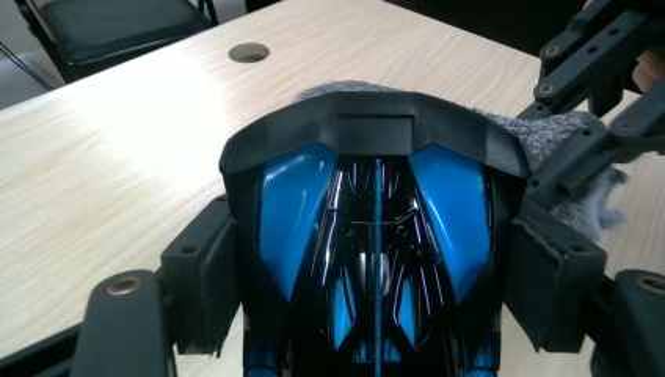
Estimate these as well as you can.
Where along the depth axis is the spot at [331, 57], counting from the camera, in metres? About 0.420 meters
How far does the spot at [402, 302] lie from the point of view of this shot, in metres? About 0.075 meters
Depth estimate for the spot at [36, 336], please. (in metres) About 0.201 meters
